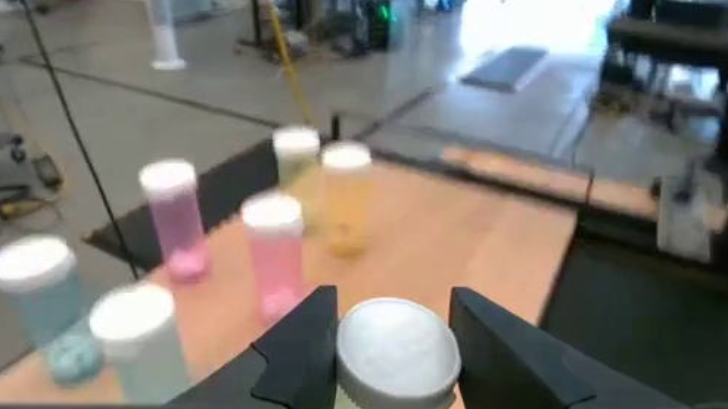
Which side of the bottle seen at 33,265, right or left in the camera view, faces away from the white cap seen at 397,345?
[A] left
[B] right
A
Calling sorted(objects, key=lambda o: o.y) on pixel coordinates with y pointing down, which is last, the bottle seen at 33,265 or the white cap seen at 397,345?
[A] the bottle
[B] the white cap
B
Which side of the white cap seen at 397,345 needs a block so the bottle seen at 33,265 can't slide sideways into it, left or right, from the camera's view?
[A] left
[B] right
A
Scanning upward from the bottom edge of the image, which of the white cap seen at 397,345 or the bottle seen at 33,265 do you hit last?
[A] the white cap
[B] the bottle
B
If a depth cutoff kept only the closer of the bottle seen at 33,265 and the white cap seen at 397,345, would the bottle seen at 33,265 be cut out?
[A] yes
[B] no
A
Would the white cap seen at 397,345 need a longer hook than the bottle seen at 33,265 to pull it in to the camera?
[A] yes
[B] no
B
